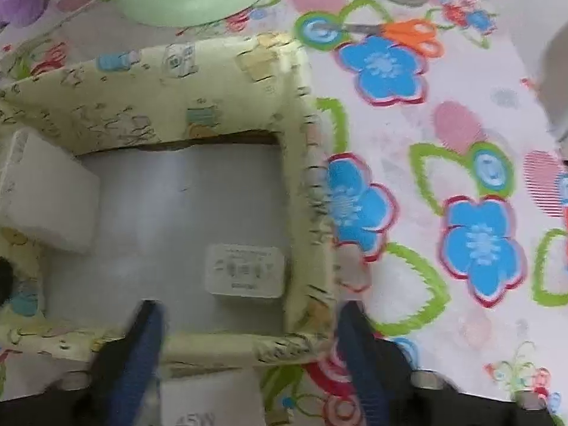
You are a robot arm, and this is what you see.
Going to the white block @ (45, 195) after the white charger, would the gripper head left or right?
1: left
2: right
1
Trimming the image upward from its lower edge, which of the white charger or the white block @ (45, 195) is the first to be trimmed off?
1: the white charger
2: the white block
1
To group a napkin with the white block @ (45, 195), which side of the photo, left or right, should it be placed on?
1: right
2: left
2
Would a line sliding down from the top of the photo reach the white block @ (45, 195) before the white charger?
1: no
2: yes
2
